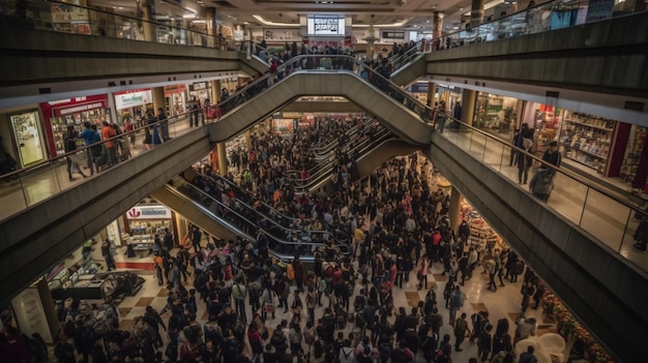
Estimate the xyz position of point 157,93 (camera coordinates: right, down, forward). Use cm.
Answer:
(-712, -377, 1670)

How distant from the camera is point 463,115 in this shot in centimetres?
1584

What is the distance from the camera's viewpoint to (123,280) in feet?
39.4

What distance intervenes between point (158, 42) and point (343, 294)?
10423 mm

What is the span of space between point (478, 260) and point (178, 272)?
9742mm

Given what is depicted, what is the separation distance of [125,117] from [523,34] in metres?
14.8

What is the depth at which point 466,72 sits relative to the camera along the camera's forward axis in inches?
516

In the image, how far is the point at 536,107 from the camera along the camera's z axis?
13781mm

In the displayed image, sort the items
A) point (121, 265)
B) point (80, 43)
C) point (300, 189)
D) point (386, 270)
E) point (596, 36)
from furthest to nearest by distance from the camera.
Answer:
1. point (300, 189)
2. point (121, 265)
3. point (386, 270)
4. point (80, 43)
5. point (596, 36)

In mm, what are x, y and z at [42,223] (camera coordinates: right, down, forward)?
(-4816, 727, 6684)

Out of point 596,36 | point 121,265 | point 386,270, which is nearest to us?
point 596,36

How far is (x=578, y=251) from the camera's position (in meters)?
5.73

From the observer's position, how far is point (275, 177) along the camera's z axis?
18656mm

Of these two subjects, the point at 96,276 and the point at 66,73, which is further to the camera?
the point at 96,276

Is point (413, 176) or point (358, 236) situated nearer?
point (358, 236)

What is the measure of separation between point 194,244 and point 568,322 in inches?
468

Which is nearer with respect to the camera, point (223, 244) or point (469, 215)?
point (223, 244)

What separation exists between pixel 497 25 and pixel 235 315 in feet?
33.8

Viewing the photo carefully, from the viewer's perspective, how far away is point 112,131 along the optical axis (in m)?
9.71

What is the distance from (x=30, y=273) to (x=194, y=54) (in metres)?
12.2

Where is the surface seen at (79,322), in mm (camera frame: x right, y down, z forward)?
(-5561, 3198, 8859)

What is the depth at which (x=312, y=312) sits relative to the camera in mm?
10328

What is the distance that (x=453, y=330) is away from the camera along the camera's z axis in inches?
383
